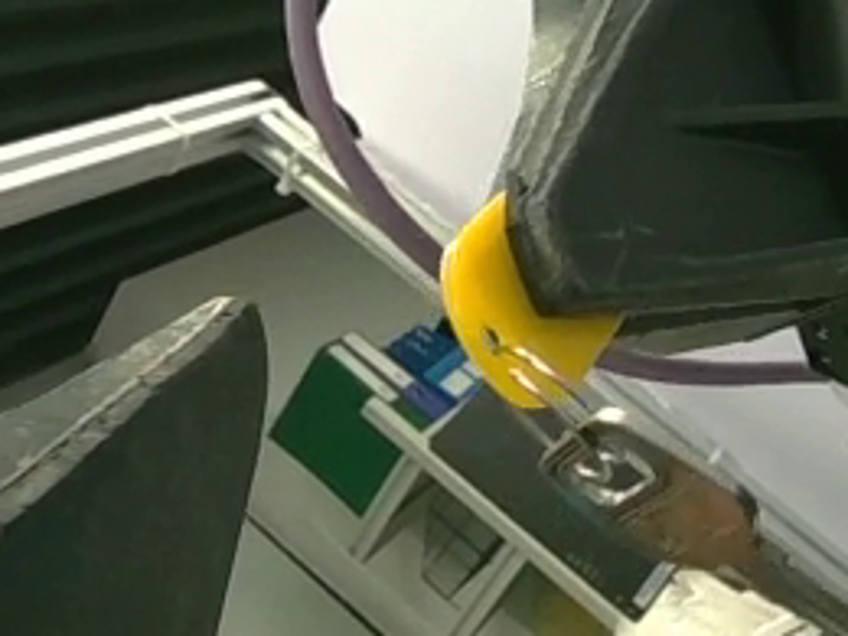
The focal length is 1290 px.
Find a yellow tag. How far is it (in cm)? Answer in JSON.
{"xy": [523, 350], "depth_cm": 14.3}
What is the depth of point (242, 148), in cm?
83.6
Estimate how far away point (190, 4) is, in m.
3.693
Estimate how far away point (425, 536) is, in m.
3.167
